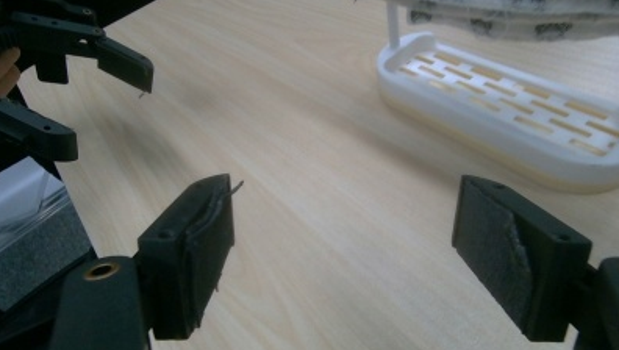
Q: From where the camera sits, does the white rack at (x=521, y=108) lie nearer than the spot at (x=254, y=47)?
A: yes
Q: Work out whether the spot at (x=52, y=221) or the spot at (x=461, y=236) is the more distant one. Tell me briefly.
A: Farther: the spot at (x=52, y=221)
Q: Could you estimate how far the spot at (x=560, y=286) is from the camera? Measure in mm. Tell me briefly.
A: 66 mm from the camera.
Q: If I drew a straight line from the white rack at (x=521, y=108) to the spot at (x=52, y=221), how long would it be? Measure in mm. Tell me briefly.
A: They're about 1436 mm apart.
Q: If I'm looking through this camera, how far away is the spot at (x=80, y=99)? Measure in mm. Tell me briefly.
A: Around 362 mm.
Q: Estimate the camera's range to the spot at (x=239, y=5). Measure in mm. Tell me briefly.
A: Roughly 415 mm from the viewpoint.
